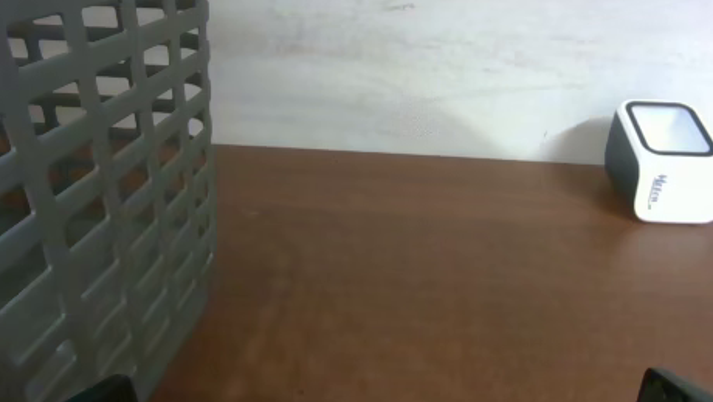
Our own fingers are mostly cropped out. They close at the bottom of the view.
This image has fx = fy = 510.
Determine whether the grey basket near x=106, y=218 is positioned to the right of the gripper in the frame. Write 1 for yes and 0 for no.
0
How far is the grey basket in front of your fingers, counting only the gripper's forward direction?
The grey basket is 11.7 cm ahead.
